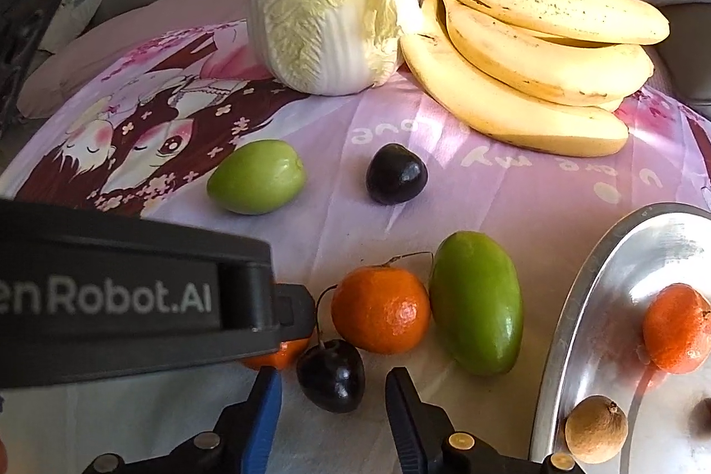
If the dark cherry at (330,369) and the small tan fruit at (597,427) swapped places, which way would the dark cherry at (330,369) have to move across the image, right or left? -> right
If the small tan fruit at (597,427) slides right in the image, does the sideways gap between it and the rounder green fruit at (262,175) get smaller? -> no
Printing this photo line by line beginning at the top, would the small tan fruit at (597,427) start printing earlier than the rounder green fruit at (262,175)? -> no
Using a camera frame where z increases straight out from the lens, is the z value of the small tan fruit at (597,427) larger than that of the rounder green fruit at (262,175)? -> no
